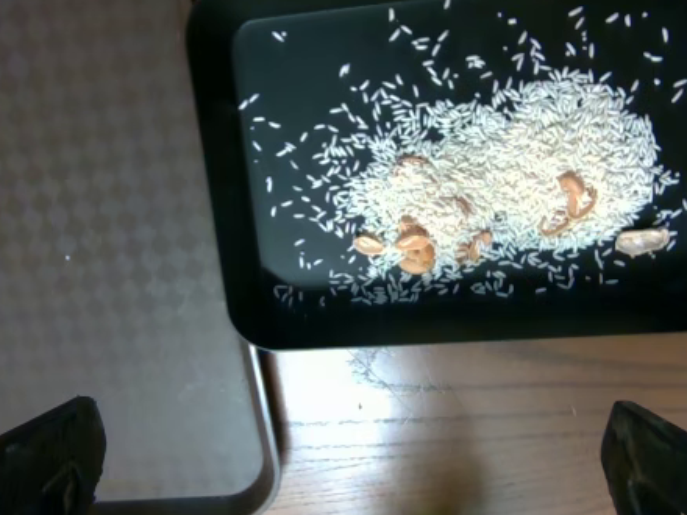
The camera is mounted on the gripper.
Q1. Checking: how far is the surface at (x=325, y=189) from my camera right now?
1. 0.29 m
2. 0.60 m
A1. 1

Q2. What distance separates the surface at (x=228, y=46) from the camera?
1. 0.12 m
2. 0.18 m
3. 0.08 m
4. 0.27 m
A2. 4

Q3. The surface at (x=225, y=358) — depth?
1. 0.77 m
2. 0.50 m
3. 0.21 m
4. 0.33 m
A3. 4

Q4. Depth of the surface at (x=161, y=483) from the viewer?
1. 0.20 m
2. 0.36 m
A4. 2

Q5. How distant is the surface at (x=161, y=483) from the surface at (x=644, y=337)?
1. 1.24 m
2. 0.17 m
3. 0.33 m
4. 0.64 m
A5. 3

Q6. Say whether the surface at (x=208, y=267) is located less than 0.48 m from the camera that shot this.
1. Yes
2. No
A6. 1

